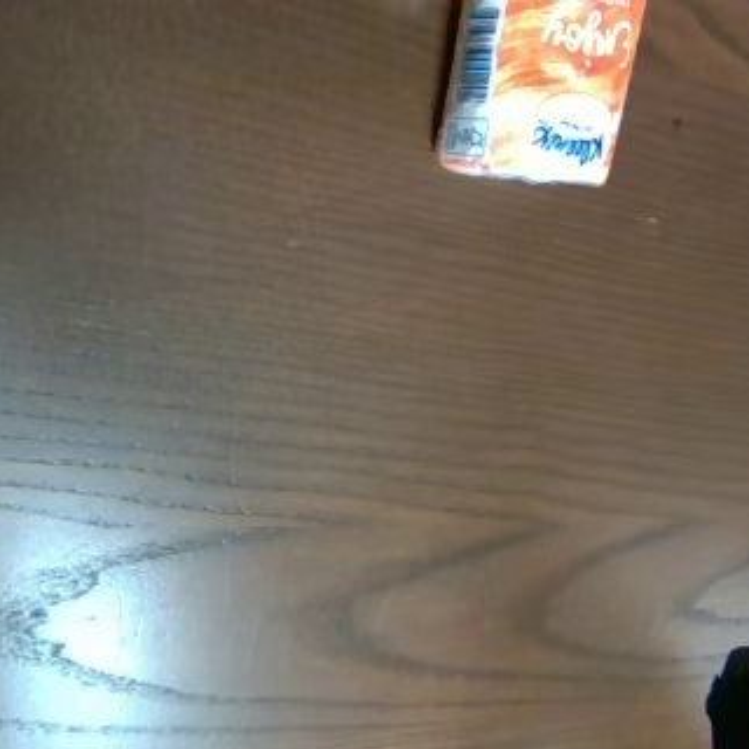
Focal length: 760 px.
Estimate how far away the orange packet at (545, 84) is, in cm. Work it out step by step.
True size ≈ 5.3 cm
Opposite edges: (452, 67), (624, 100)
Size in pixels = √((624 − 452)² + (100 − 67)²) = 175 px
Depth = focal length × true size ÷ size in pixels = 760 × 5.3 ÷ 175 = 23.0 cm
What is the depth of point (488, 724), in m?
0.355
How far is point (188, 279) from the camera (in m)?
0.233
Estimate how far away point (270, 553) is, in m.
0.277
